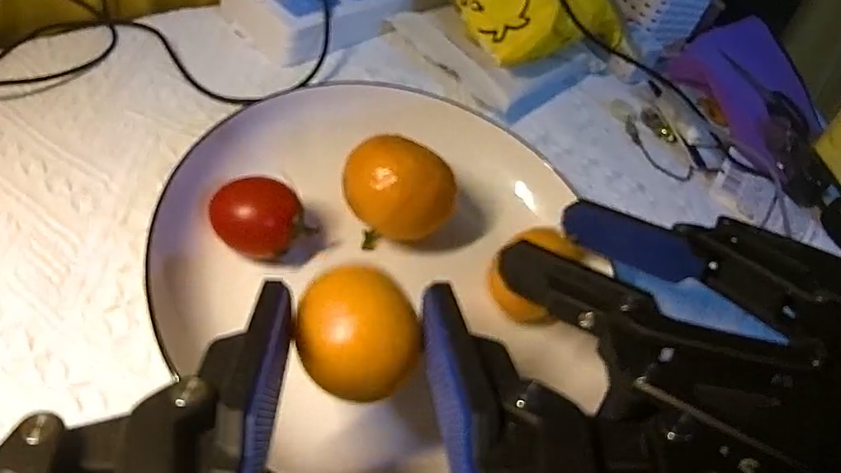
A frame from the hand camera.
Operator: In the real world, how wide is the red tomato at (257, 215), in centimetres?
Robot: approx. 3.1 centimetres
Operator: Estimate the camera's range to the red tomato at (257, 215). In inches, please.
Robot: approx. 6.7 inches
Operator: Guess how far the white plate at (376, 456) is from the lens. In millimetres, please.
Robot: approx. 143 millimetres
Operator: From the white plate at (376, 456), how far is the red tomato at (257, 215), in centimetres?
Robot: approx. 9.0 centimetres
